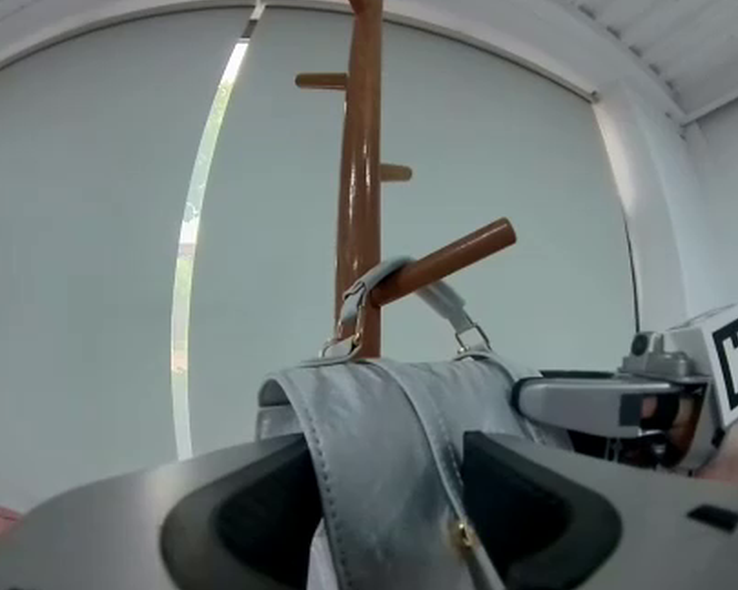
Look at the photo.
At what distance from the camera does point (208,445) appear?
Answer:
22.2 inches
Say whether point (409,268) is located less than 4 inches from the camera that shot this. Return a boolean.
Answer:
False
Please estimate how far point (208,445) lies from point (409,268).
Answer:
27.4 inches
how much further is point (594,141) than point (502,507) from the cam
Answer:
38.3 inches
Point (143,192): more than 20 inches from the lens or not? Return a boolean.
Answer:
True
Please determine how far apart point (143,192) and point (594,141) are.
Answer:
73.7 inches
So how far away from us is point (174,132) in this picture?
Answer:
25.6 inches
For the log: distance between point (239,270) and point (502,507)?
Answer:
27.2 inches
